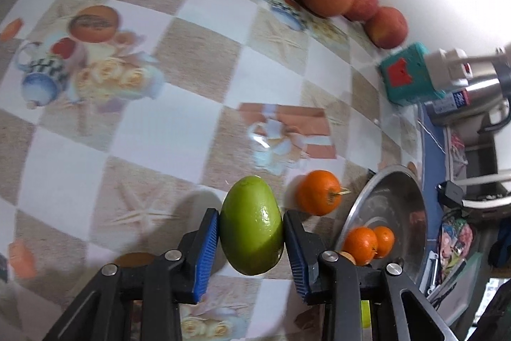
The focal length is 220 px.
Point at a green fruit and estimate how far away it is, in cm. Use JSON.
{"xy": [251, 238], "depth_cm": 10.0}
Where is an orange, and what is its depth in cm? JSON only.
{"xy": [386, 238], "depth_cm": 18.4}
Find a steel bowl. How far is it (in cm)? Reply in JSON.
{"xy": [391, 201], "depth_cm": 23.7}
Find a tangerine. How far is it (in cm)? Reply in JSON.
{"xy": [319, 192], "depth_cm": 15.3}
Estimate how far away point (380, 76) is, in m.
0.269
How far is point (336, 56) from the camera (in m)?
0.224
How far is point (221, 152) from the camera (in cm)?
15.4
